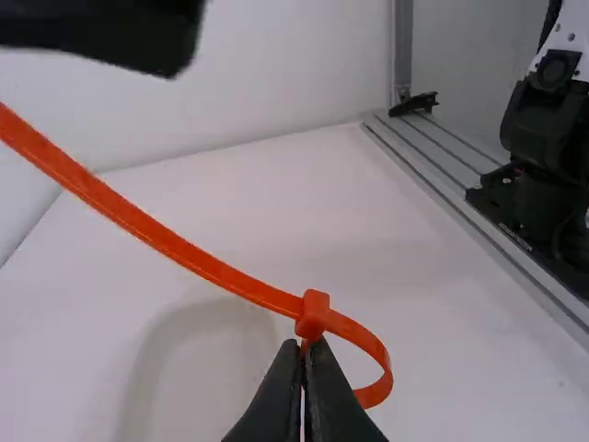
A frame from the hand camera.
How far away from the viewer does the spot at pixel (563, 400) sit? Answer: 278 millimeters.
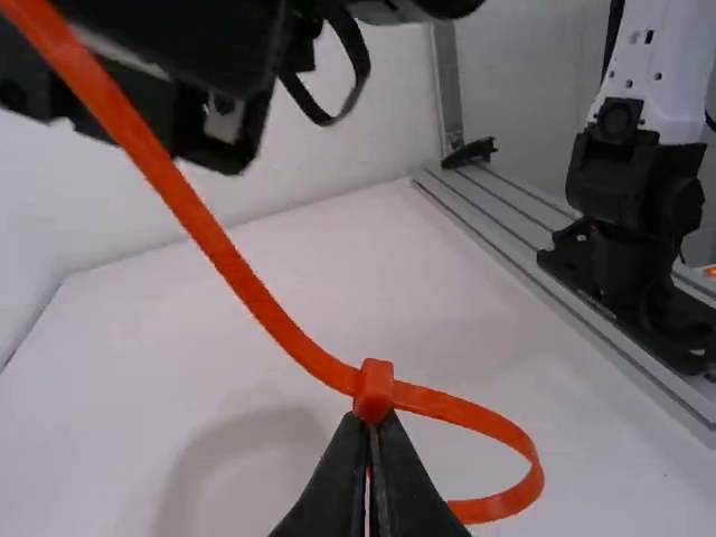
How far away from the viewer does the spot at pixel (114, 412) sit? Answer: 465 millimeters.
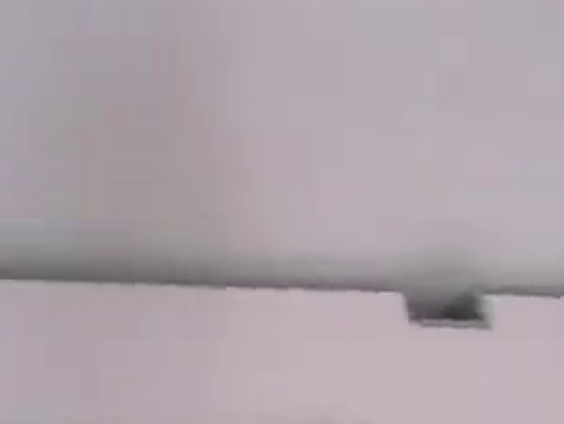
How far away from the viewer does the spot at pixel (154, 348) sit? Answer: 466 millimeters.
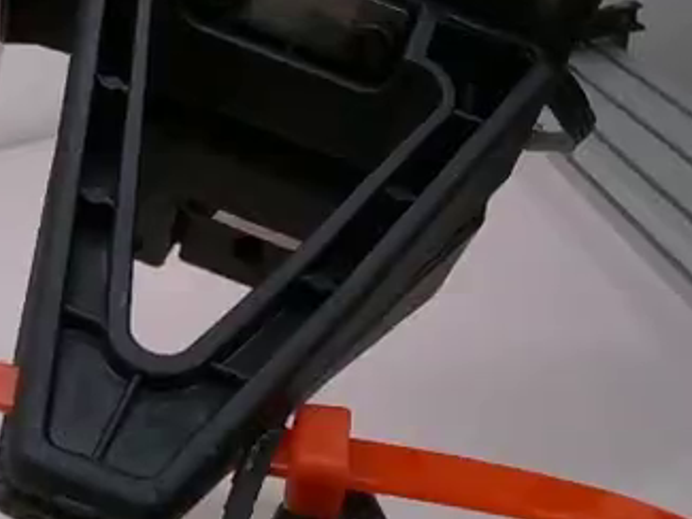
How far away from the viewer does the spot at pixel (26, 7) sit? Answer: 151 millimeters.
